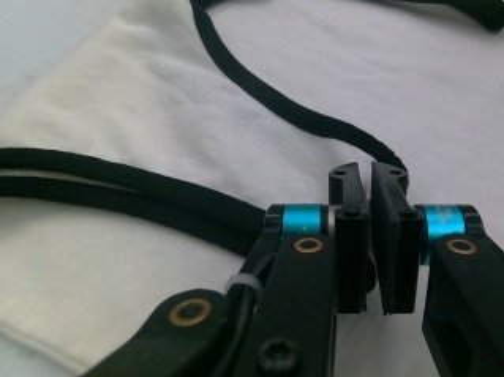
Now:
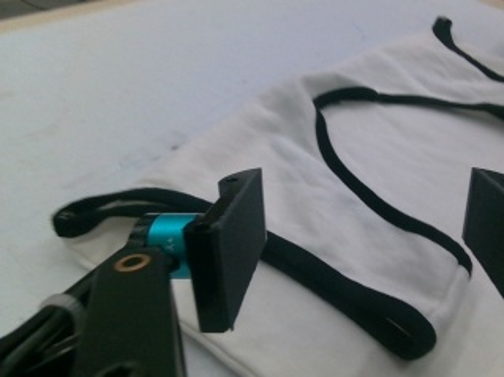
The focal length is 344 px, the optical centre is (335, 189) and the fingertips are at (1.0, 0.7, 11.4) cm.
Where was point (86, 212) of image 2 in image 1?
out of view
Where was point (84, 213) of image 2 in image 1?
out of view
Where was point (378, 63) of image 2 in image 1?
out of view
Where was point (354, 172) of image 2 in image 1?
[255, 72]
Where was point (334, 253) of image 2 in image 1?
[239, 181]
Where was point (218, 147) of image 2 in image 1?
[74, 81]
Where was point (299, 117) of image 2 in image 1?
[174, 22]
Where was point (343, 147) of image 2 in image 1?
[238, 43]
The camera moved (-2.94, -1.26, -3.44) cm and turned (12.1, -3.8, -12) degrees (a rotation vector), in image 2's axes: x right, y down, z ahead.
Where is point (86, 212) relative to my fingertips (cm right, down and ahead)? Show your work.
In image 1: out of view, so can't triangulate
Estimated depth ≈ 15.8 cm
Right of the camera ≈ -11.6 cm
Down from the camera ≈ 1.1 cm
Offset = (right, down, depth) − fingertips = (-11.6, 1.1, 15.8) − (1.0, 0.7, 11.4) = (-12.6, 0.4, 4.4) cm
Between the fingers? no
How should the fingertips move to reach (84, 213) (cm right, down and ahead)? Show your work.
In image 1: out of view, so can't triangulate
Estimated depth ≈ 15.8 cm
Right of the camera = (x − centre x) × depth / focal length = (84 − 335) × 15.8 / 344 = -11.5 cm
Down from the camera = (y − centre y) × depth / focal length = (213 − 189) × 15.8 / 344 = 1.1 cm
Offset = (right, down, depth) − fingertips = (-11.5, 1.1, 15.8) − (1.0, 0.7, 11.4) = (-12.5, 0.4, 4.4) cm
Between the fingers? no
